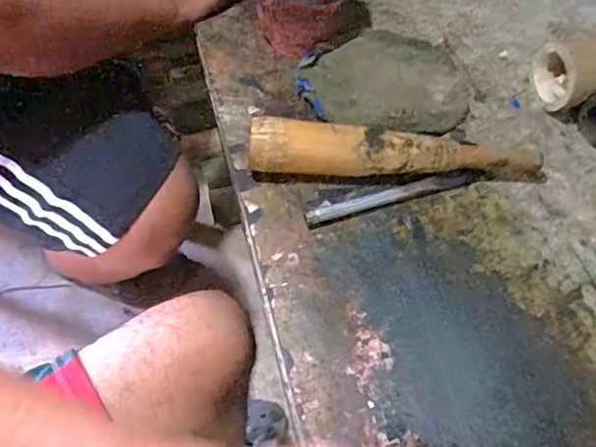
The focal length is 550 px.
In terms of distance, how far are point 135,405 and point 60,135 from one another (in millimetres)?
332

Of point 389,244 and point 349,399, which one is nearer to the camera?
point 349,399

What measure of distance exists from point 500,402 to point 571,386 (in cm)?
6.1

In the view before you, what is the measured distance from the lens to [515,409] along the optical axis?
0.436m

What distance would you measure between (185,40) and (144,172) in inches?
6.83

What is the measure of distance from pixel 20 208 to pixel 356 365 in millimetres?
402

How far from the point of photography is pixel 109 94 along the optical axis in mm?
615

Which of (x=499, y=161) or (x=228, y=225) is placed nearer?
(x=499, y=161)

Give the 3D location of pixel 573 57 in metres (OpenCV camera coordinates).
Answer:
(0.283, -0.170, 0.569)

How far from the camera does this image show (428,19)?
67.8 cm

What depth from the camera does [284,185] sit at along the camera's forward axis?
536mm

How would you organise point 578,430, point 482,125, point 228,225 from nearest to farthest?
point 578,430 → point 482,125 → point 228,225

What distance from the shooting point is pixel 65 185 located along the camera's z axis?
66.7 centimetres

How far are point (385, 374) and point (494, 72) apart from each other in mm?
385

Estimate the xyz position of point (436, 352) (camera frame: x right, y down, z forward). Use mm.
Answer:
(114, 107, 457)

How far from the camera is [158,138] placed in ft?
2.247

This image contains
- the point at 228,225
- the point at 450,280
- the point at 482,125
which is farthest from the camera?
the point at 228,225

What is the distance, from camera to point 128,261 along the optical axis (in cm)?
66.5

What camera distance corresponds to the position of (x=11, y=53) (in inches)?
21.02

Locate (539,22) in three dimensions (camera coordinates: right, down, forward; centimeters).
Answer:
(30.1, -25.1, 69.2)

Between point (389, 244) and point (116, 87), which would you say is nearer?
point (389, 244)

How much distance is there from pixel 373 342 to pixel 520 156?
0.236m

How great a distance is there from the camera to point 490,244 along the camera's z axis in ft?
1.682
